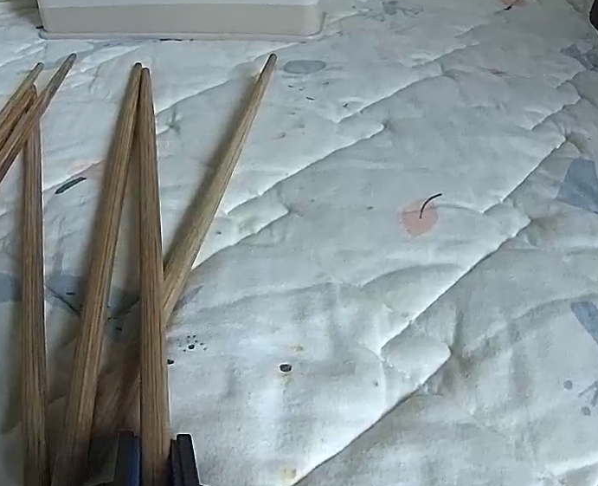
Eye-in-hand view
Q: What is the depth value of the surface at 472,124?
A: 24.3 centimetres
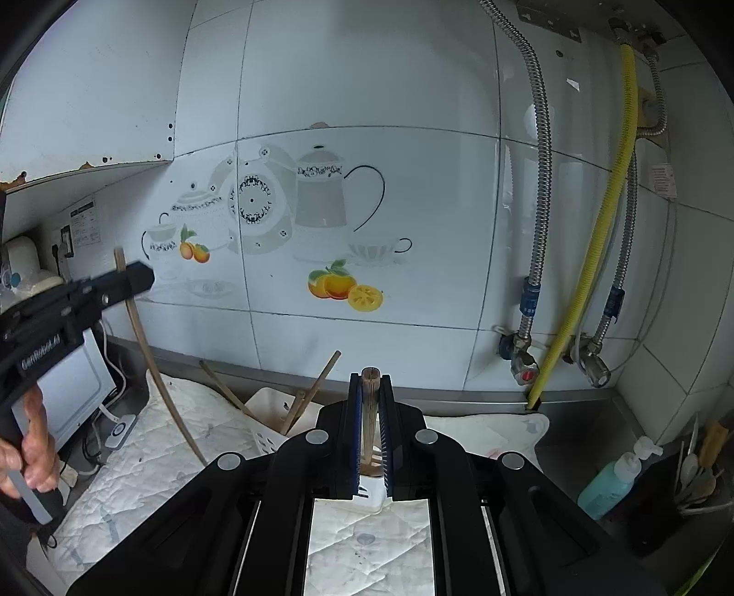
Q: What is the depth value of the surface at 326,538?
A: 28.6 centimetres
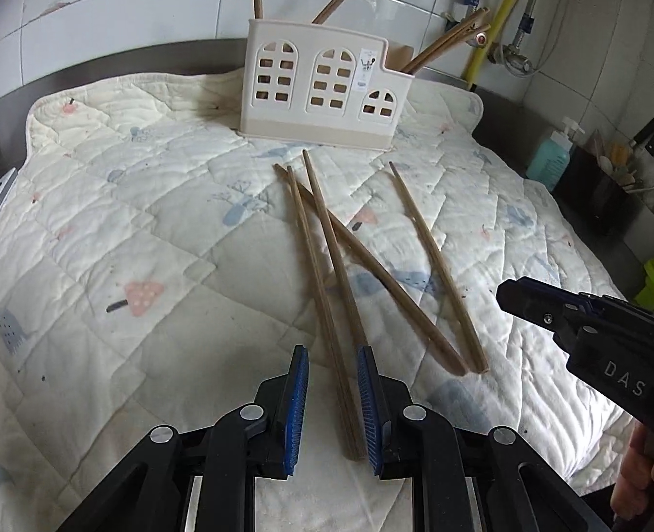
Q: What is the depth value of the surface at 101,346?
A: 12.4 centimetres
